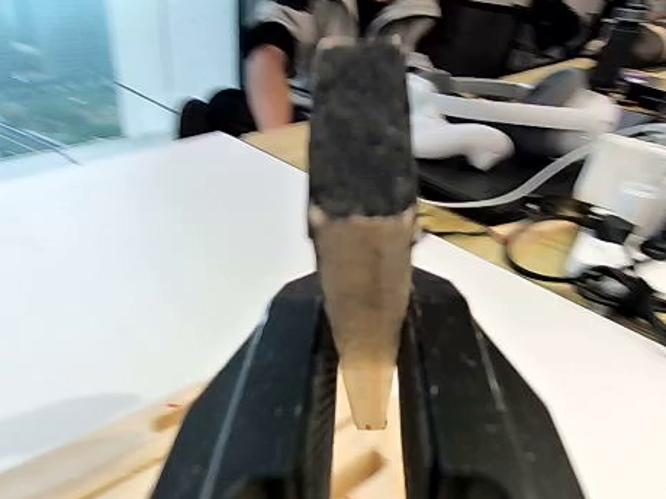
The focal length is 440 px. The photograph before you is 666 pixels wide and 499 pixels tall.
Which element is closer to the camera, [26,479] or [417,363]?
[417,363]

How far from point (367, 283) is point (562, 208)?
54.7cm

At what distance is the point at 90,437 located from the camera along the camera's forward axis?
0.231 metres

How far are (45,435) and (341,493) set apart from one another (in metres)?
0.164

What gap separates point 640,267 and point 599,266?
4.1 centimetres

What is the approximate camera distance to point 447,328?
7.0cm

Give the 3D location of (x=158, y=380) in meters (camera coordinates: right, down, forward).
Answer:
(-0.107, 0.081, 0.283)

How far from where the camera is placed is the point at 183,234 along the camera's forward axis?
0.420 meters

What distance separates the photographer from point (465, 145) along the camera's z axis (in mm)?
530

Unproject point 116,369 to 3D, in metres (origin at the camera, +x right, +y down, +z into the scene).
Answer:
(-0.134, 0.075, 0.289)

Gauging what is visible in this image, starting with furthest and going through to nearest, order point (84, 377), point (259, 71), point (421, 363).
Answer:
point (259, 71) → point (84, 377) → point (421, 363)

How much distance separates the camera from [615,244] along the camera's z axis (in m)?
0.420

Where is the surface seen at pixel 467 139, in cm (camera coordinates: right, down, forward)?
(16.5, -13.4, 52.6)

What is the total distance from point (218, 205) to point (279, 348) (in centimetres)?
41.9

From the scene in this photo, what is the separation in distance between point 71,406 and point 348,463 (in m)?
0.164

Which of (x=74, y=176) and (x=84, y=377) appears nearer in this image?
(x=84, y=377)

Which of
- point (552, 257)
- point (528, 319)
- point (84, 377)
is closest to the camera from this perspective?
point (84, 377)

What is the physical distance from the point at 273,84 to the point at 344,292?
0.919 m

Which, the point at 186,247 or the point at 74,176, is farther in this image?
the point at 74,176

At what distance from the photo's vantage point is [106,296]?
0.344 metres

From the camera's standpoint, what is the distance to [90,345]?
30.4 cm

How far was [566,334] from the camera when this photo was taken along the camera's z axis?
1.112 feet

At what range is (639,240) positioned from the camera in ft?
1.373
